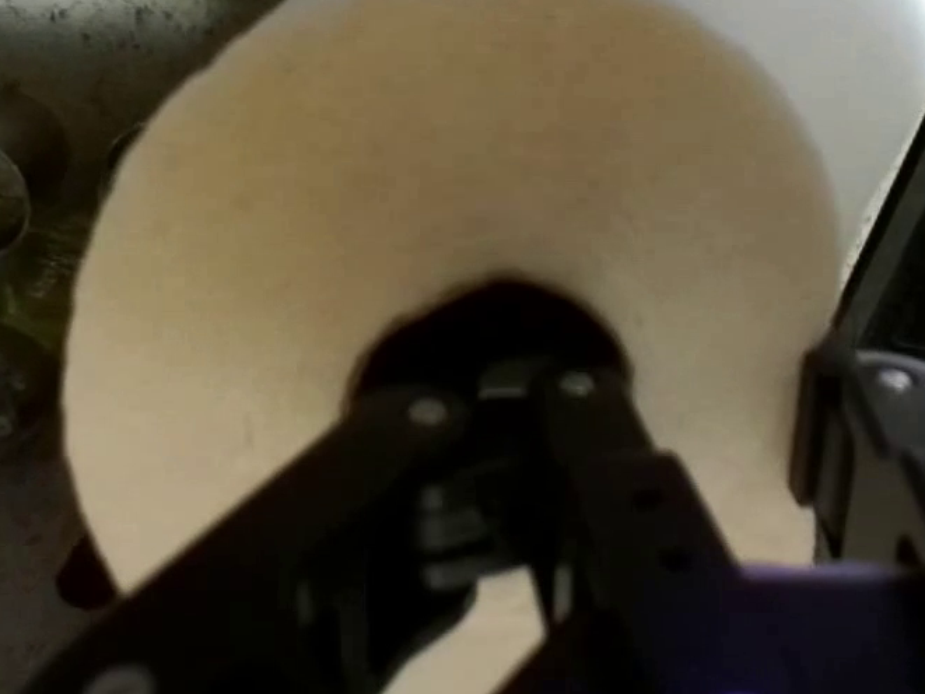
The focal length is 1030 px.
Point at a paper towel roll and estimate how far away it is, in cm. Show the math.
Location: (454, 132)
Opposite edges: (77, 289), (839, 259)
Span in the image = sqrt((839 - 77)**2 + (289 - 259)**2) = 763 px
True span ~ 9.9 cm
Depth = focal length * true span / span in the image = 1030 * 9.9 / 763 = 13.4 cm
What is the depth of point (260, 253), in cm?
13.0
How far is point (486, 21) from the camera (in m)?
0.122
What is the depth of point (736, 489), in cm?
14.8
